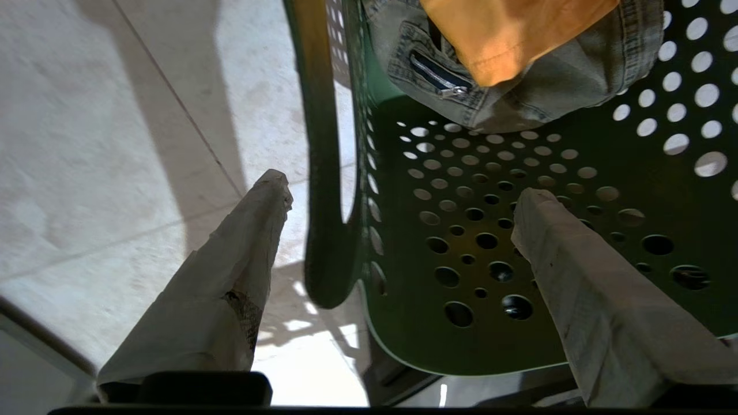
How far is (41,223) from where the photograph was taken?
467 millimetres

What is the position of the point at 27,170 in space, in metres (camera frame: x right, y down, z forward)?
(-0.396, -0.050, 0.425)

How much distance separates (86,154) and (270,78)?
234 mm

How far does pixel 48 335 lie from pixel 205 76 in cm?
50.4

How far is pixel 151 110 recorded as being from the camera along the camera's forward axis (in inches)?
16.38

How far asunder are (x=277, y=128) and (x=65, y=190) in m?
0.269

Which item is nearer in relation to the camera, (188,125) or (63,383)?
(188,125)

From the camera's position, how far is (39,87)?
379 mm

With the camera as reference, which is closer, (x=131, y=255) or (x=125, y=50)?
(x=125, y=50)

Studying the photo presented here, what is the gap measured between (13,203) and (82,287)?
0.153 m

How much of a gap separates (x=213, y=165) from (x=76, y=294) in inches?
11.99

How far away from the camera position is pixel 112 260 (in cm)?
52.2

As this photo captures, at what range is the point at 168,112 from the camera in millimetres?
421

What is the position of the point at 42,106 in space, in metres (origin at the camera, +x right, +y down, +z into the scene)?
(-0.347, -0.115, 0.390)

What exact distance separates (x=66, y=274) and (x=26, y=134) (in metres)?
0.215

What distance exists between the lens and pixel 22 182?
1.416ft

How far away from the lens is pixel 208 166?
1.541 ft

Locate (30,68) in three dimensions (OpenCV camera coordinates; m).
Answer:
(-0.340, -0.146, 0.368)

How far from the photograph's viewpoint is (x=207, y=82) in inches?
16.18

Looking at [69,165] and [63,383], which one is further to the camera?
[63,383]

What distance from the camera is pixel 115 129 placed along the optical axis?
41.9cm
